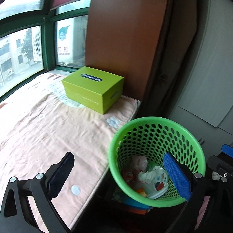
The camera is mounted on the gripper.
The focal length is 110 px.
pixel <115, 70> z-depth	0.43 m
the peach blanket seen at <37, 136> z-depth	0.29 m
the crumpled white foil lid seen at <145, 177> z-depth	0.33 m
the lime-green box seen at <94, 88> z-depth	0.34 m
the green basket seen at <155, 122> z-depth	0.34 m
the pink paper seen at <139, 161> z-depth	0.40 m
